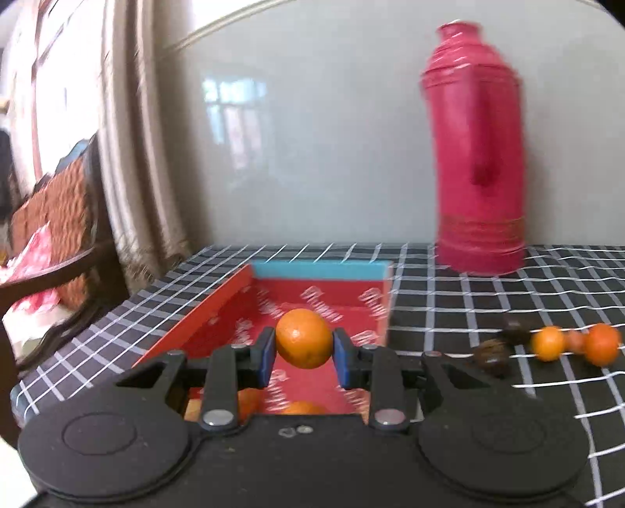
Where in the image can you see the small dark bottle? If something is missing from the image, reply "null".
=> null
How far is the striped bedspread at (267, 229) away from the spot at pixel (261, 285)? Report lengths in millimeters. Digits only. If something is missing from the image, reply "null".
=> null
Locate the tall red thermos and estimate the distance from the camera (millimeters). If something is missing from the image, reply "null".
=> (479, 156), 282 millimeters
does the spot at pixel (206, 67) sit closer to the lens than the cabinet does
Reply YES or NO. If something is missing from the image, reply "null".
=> null
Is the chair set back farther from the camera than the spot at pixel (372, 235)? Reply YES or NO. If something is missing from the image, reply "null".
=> YES.
